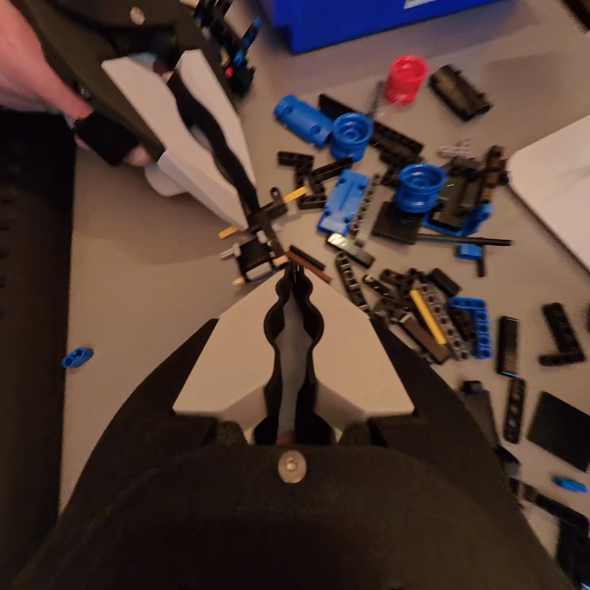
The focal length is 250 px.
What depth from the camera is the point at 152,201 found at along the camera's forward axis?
0.660 feet

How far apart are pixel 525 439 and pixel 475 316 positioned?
7.7cm

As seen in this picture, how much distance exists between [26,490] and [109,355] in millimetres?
76

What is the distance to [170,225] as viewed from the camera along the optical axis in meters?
0.195

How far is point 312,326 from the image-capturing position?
0.107 m

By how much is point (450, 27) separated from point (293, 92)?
182 millimetres

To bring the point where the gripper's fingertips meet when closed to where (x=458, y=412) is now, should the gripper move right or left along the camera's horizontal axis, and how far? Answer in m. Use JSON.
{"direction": "right", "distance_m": 0.041}

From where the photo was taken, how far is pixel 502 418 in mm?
153

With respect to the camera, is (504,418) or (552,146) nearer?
(504,418)

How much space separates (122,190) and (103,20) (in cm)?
11.3

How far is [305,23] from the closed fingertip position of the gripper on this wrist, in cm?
23.9

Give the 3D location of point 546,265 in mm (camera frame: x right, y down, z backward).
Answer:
(183, -21, -180)

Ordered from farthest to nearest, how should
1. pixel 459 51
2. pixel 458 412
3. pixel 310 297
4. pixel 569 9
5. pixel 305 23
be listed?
1. pixel 569 9
2. pixel 459 51
3. pixel 305 23
4. pixel 310 297
5. pixel 458 412

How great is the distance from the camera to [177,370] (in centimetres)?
7.3

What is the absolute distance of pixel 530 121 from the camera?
0.218 metres

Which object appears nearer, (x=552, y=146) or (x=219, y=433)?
(x=219, y=433)

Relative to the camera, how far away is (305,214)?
19.7 cm

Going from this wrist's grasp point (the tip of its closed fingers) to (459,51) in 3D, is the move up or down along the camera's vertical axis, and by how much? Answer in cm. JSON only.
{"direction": "up", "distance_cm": 22.4}

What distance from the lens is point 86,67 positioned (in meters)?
0.111

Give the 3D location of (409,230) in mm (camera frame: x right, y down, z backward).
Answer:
(84, -48, -182)

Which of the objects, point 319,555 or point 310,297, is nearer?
point 319,555

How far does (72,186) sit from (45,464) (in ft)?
0.660

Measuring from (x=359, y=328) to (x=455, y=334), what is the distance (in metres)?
0.107

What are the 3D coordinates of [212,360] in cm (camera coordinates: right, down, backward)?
(-2.6, 2.0, -7.7)

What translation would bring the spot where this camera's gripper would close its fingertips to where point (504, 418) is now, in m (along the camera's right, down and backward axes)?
(0.129, 0.091, 0.000)

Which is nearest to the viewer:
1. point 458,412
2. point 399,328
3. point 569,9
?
point 458,412

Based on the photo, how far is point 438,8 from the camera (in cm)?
24.8
